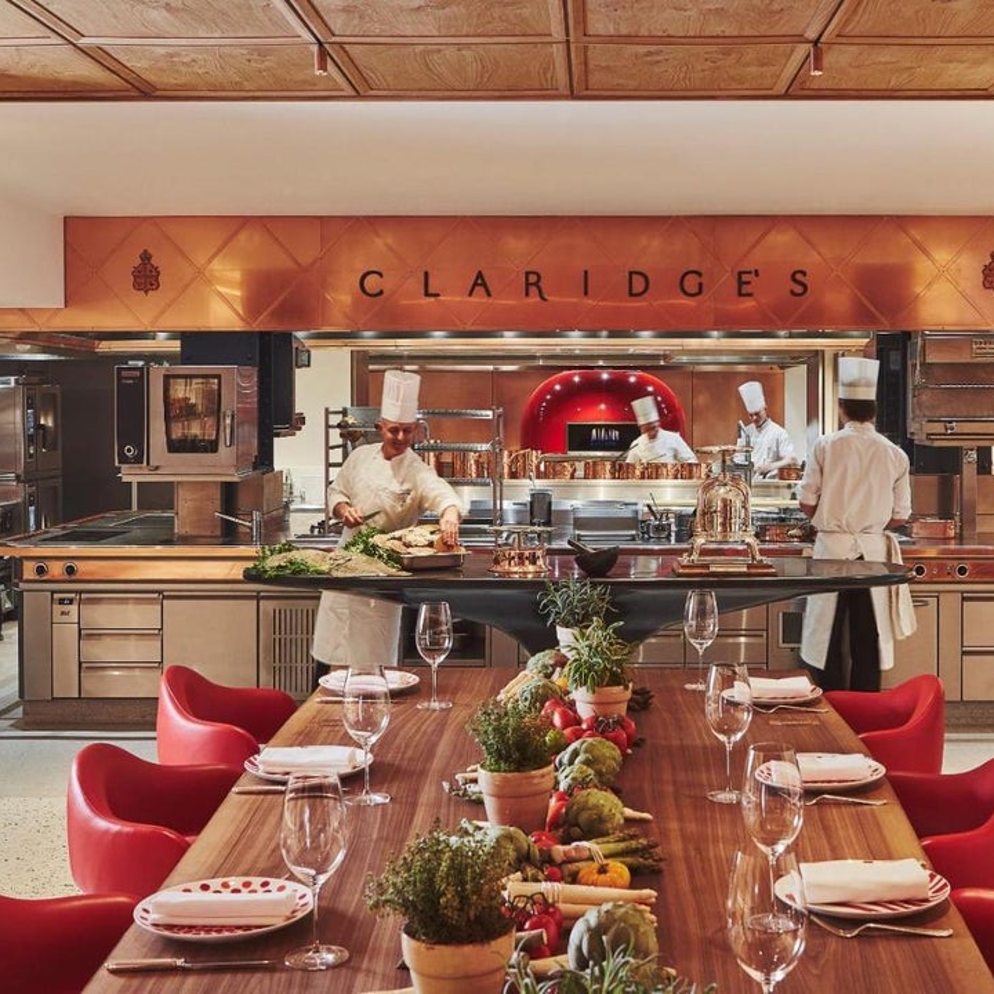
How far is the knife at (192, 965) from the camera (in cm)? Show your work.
Opposite edges: (103, 967), (277, 962)
Physical size across the line of sight: about 26.7 cm
Size in pixels = sqrt((277 - 103)^2 + (967 - 962)^2) = 174 px
Focal length: about 1370 px
Depth = focal length * physical size / size in pixels = 1370 * 26.7 / 174 = 210.2 cm
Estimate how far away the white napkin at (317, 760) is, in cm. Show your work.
Opposite edges: (255, 759), (365, 759)
Physical size across the line of sight: about 26.0 cm
Size in pixels = 365 - 255 = 110 px
Depth = focal length * physical size / size in pixels = 1370 * 26.0 / 110 = 323.8 cm
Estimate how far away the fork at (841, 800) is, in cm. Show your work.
Opposite edges: (805, 800), (887, 801)
Physical size across the line of sight: about 18.1 cm
Size in pixels = sqrt((887 - 805)^2 + (801 - 800)^2) = 82 px
Depth = focal length * physical size / size in pixels = 1370 * 18.1 / 82 = 302.4 cm
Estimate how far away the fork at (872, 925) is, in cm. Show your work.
Opposite edges: (808, 919), (954, 934)
Physical size across the line of sight: about 24.0 cm
Size in pixels = sqrt((954 - 808)^2 + (934 - 919)^2) = 147 px
Depth = focal length * physical size / size in pixels = 1370 * 24.0 / 147 = 223.7 cm
